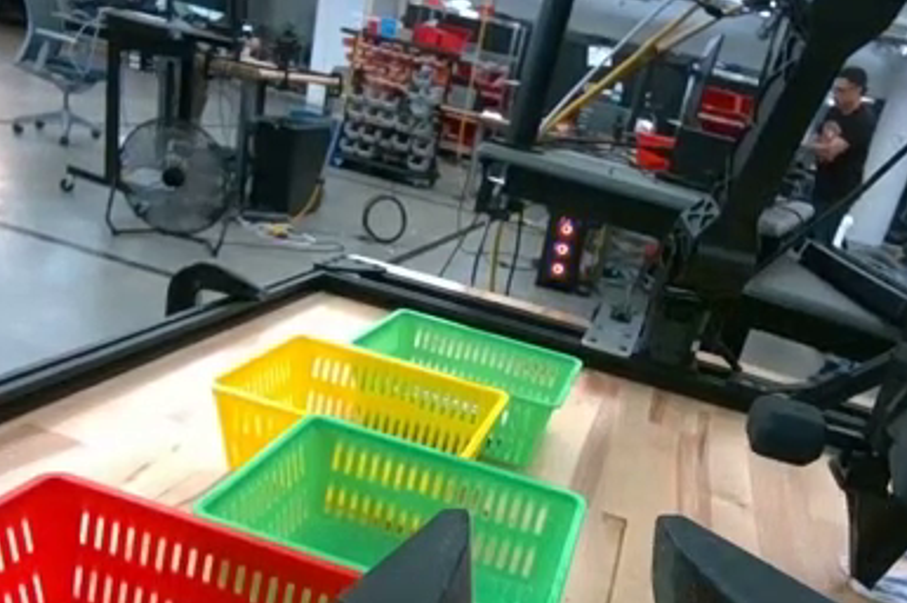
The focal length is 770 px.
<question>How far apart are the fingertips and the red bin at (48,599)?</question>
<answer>0.292 meters</answer>
